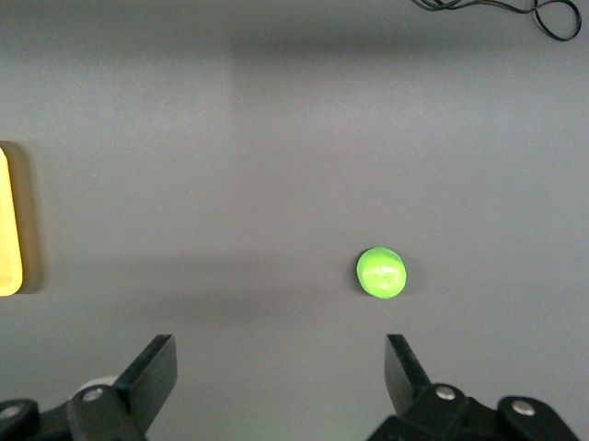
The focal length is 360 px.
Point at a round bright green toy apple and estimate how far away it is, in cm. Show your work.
Pixel: (381, 268)
Edges: (381, 247), (381, 298)
Size in pixels = 298 - 247 = 51 px
Actual size ~ 7.9 cm
Distance from the camera = focal length * actual size / size in pixels = 360 * 7.9 / 51 = 55.8 cm
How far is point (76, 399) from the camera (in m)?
0.10
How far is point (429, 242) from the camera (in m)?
0.59
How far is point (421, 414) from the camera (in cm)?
9.6
